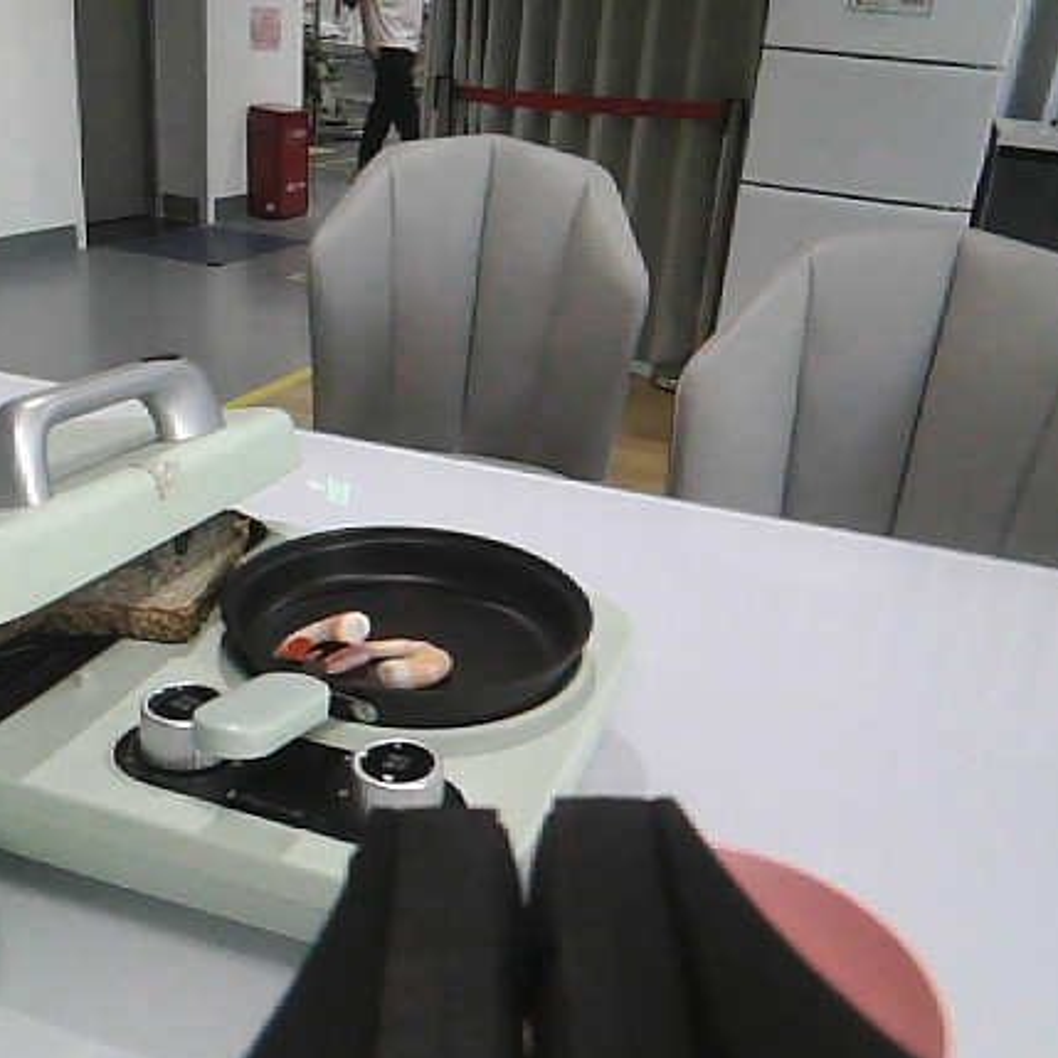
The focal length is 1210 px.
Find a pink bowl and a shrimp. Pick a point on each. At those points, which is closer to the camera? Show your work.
Pink bowl: at (824, 923), depth: about 41.6 cm
Shrimp: at (346, 627), depth: about 52.1 cm
Comparison: 41.6 < 52.1
Closer to the camera: pink bowl
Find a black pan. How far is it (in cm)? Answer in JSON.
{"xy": [467, 593], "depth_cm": 60.2}
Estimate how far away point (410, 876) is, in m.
0.102
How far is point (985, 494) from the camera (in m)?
1.252
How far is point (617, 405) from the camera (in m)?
1.746
